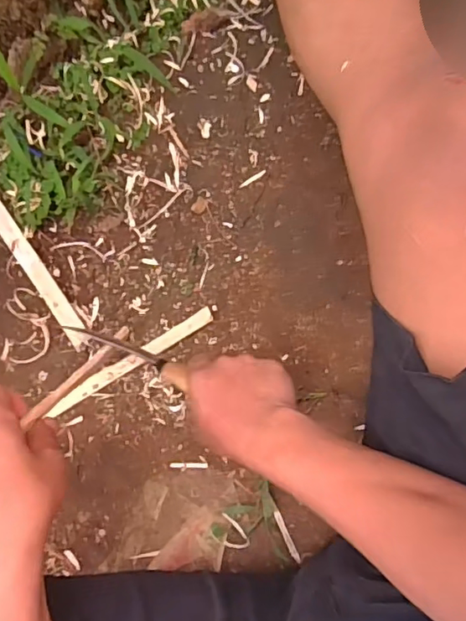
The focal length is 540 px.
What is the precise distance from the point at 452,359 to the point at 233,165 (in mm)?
347

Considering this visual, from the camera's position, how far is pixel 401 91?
0.316 metres

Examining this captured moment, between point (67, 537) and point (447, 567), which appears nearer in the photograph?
point (447, 567)

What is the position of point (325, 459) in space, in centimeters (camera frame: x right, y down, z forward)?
(6.3, 10.2, 36.7)

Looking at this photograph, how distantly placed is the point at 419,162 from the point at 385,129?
0.120 feet

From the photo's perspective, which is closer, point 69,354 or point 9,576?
point 9,576

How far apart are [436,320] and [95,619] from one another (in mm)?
301

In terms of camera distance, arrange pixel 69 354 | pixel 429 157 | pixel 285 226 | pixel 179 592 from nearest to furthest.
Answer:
pixel 429 157 → pixel 179 592 → pixel 285 226 → pixel 69 354

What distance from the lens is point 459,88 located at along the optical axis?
28.5cm

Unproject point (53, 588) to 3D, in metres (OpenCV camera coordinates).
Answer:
(-0.124, 0.192, 0.375)

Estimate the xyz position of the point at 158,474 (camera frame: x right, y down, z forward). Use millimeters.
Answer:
(-79, 175, 576)

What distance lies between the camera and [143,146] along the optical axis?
0.613 m

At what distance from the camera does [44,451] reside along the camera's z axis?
37.0 centimetres

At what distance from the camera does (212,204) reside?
22.81 inches

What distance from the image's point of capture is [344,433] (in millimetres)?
538

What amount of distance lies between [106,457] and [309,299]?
276 millimetres

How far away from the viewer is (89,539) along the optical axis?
57.0cm

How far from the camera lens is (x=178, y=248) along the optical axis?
0.594 m

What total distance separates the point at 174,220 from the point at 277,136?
0.471 ft

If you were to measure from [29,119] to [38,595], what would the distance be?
0.495 m

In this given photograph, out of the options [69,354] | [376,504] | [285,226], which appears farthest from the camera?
[69,354]

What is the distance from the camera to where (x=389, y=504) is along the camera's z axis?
1.084 ft

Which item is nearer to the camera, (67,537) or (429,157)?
(429,157)
